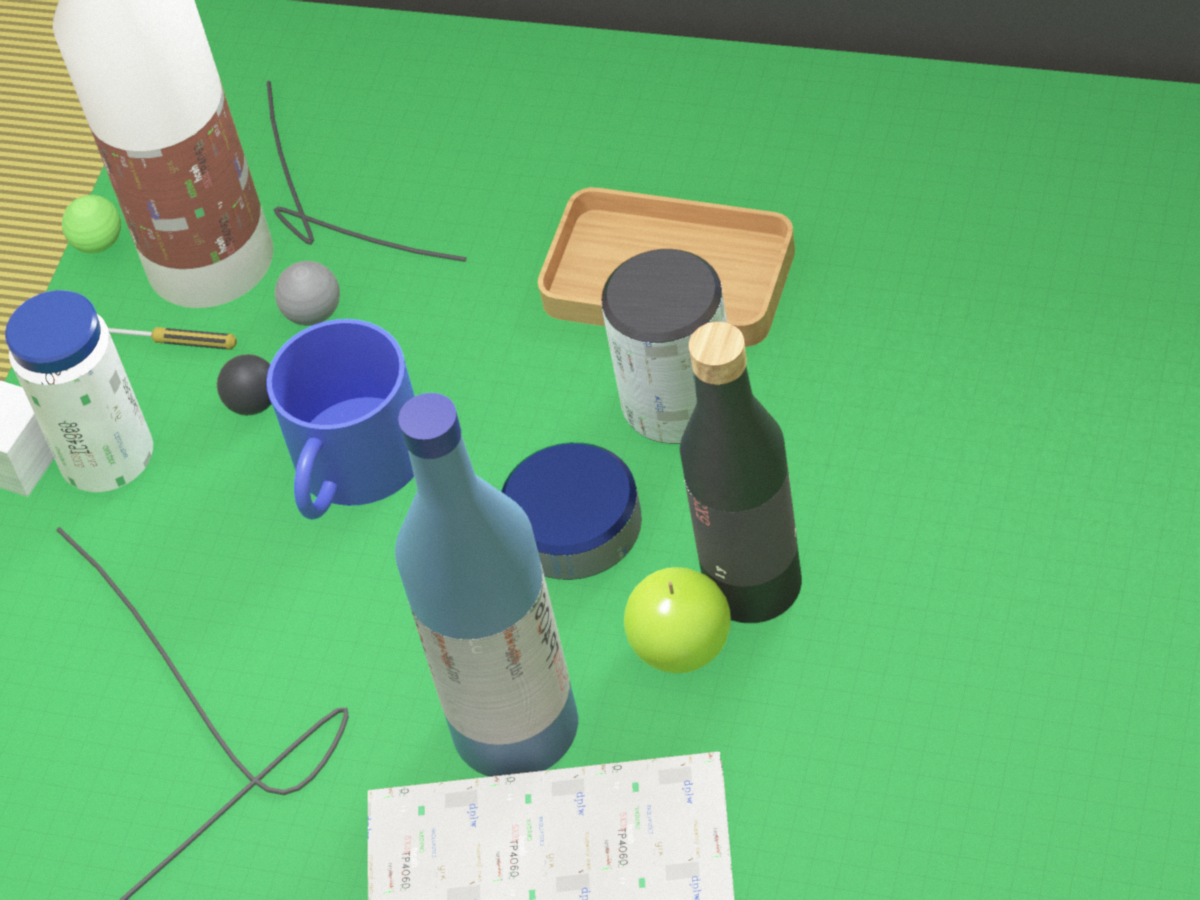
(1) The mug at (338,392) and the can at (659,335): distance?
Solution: approximately 0.24 m
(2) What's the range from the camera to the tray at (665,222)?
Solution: approximately 1.97 m
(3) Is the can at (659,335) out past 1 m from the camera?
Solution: yes
